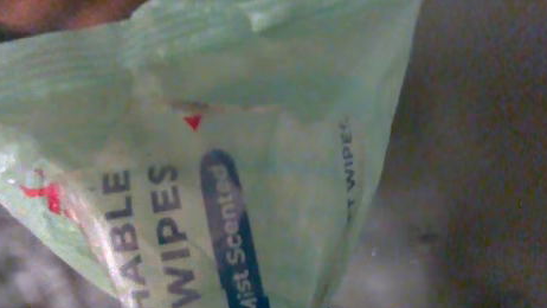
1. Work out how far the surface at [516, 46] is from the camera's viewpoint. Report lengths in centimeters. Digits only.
10.8
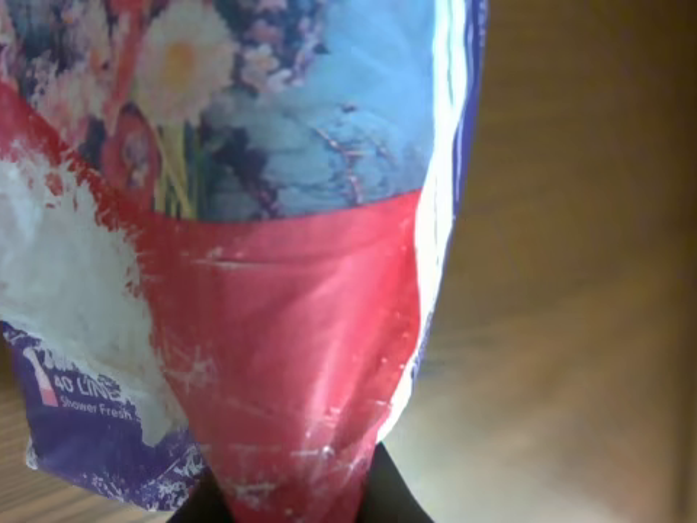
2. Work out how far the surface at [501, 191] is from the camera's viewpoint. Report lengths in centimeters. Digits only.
29.5
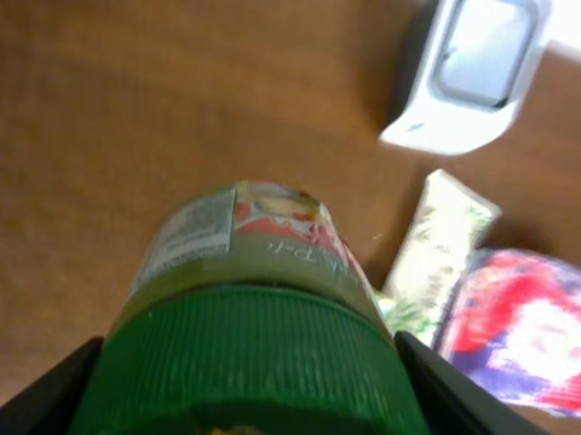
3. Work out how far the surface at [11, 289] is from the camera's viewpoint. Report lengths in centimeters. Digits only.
29.5
